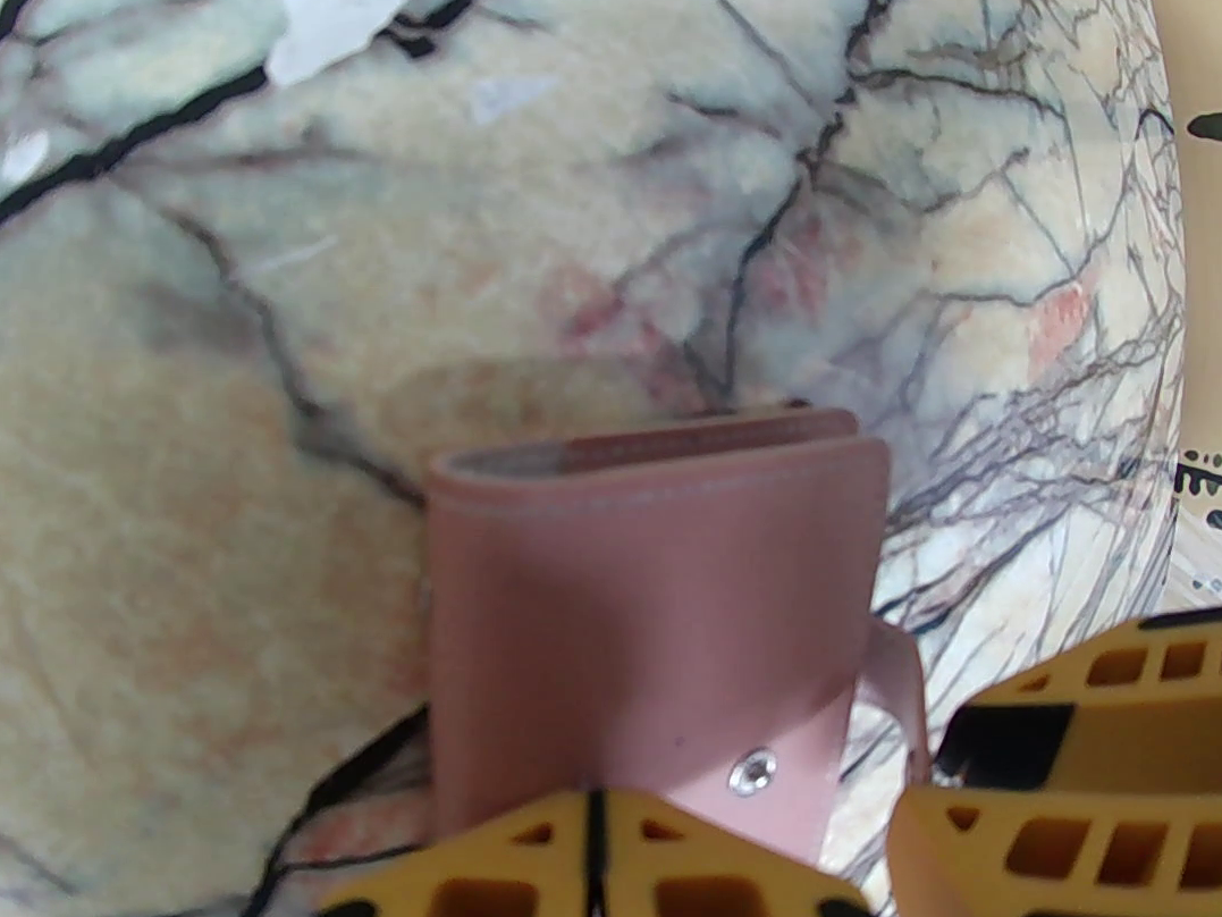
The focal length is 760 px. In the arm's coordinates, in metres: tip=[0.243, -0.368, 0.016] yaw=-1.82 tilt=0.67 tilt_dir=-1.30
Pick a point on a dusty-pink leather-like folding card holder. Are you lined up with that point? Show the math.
Dusty-pink leather-like folding card holder: pixel (651, 607)
Going straight down, the gripper lands at: (519, 757)
Error right in the image ≈ 0.008 m
Error up in the image ≈ 0.027 m
Image right, in the arm's axes = (cos(yaw), sin(yaw)) = (cos(-1.82), sin(-1.82)) = (-0.247, -0.969)
Image up, in the arm's axes = (-sin(yaw), cos(yaw)) = (0.969, -0.247)
Move = error right · image right + error up · image up = 0.008 · (-0.247, -0.969) + 0.027 · (0.969, -0.247) = (0.024, -0.014) m
Goal = tip + move = (0.243, -0.368) + (0.024, -0.014) = (0.267, -0.382) m
Length of the move = √(0.024² + (-0.014)²) = 0.028 m
Lined up (within 0.02 m)? 0.028 ≥ 0.02, so no
